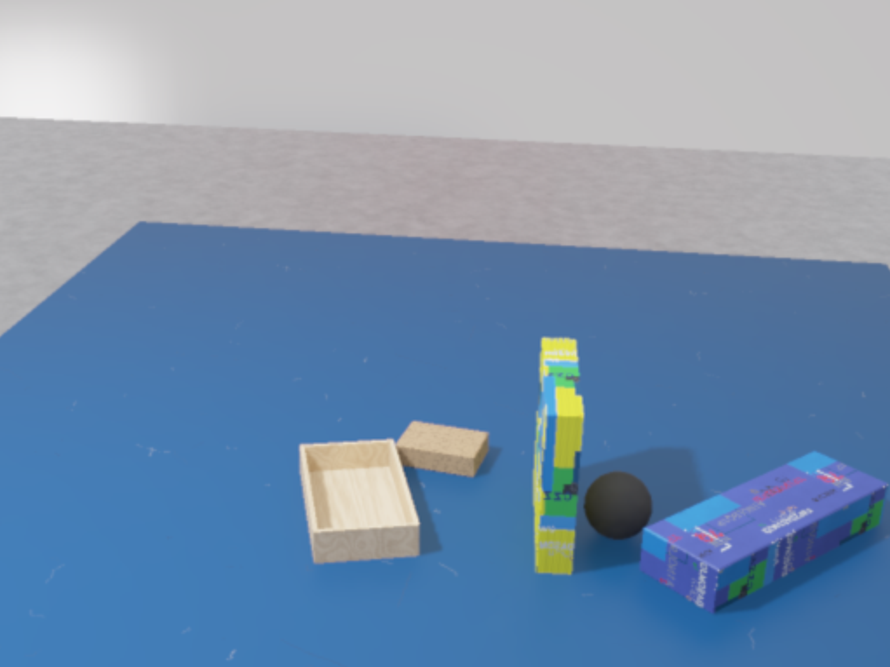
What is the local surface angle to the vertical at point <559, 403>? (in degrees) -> Around 90 deg
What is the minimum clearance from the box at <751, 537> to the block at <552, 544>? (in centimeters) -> Around 3.8 cm
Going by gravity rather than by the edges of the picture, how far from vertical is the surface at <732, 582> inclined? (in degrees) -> Around 0 deg
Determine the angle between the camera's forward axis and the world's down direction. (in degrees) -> Around 68 deg
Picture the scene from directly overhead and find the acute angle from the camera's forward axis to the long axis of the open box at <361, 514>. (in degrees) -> Around 11 deg
